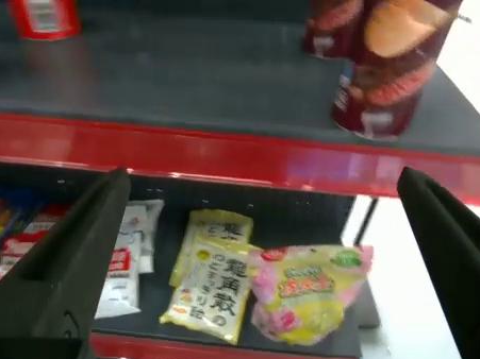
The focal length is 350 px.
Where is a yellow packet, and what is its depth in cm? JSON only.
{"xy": [207, 308], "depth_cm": 59.7}
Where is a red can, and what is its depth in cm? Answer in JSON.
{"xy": [408, 24], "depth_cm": 21.8}
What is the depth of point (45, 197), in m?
0.778
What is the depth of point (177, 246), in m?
0.704
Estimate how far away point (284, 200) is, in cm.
74.6
